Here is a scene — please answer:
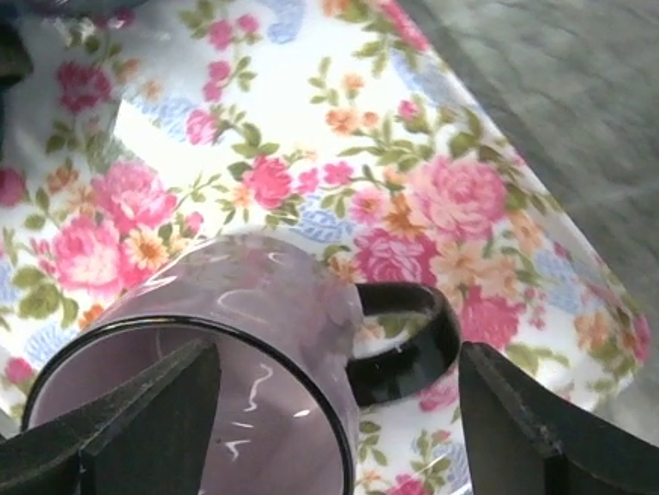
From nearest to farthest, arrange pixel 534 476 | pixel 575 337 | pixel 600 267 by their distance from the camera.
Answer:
pixel 534 476 → pixel 600 267 → pixel 575 337

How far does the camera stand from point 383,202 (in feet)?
0.772

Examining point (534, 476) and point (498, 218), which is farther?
point (498, 218)

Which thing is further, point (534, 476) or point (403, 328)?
point (403, 328)

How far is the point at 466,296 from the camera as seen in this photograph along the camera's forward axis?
0.241m

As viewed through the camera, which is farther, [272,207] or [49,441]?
[272,207]

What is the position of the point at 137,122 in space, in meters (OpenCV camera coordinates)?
(-0.067, -0.044, 0.237)

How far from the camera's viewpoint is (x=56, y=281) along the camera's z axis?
0.850 feet

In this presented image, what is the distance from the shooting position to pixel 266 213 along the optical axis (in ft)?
0.793

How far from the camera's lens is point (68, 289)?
25.9 cm

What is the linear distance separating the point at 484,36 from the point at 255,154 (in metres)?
0.088

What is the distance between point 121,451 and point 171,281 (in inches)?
3.75

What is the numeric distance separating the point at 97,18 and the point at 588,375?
212mm

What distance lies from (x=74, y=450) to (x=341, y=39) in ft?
0.561

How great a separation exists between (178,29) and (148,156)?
4.5 centimetres

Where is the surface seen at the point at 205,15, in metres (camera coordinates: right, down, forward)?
(-0.041, -0.077, 0.224)

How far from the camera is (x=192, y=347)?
0.137 m

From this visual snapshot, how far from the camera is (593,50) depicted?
21.5 centimetres

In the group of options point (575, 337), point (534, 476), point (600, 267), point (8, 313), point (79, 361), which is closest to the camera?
point (534, 476)

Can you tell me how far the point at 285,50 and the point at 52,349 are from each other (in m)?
0.152

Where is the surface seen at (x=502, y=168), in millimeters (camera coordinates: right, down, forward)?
(59, -27, 221)

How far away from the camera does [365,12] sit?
21.7 centimetres

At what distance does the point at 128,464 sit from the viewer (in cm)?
9.4
